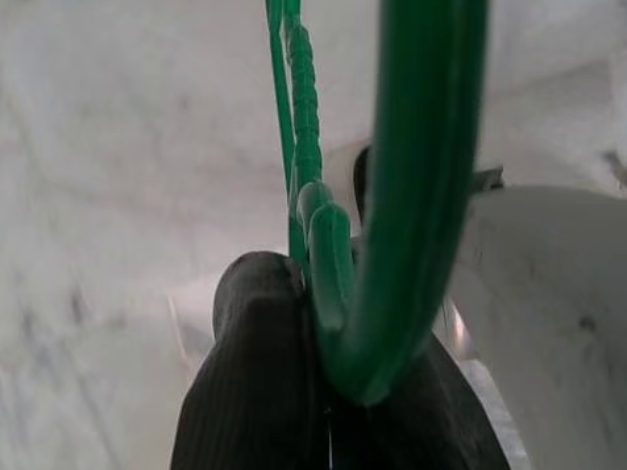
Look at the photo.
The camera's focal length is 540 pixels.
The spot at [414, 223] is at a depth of seventy-eight millimetres.
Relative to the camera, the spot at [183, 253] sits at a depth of six hundred thirty-six millimetres.
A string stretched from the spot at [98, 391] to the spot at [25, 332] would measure one hundred twenty-six millimetres.
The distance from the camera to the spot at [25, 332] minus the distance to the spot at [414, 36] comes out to six hundred six millimetres.
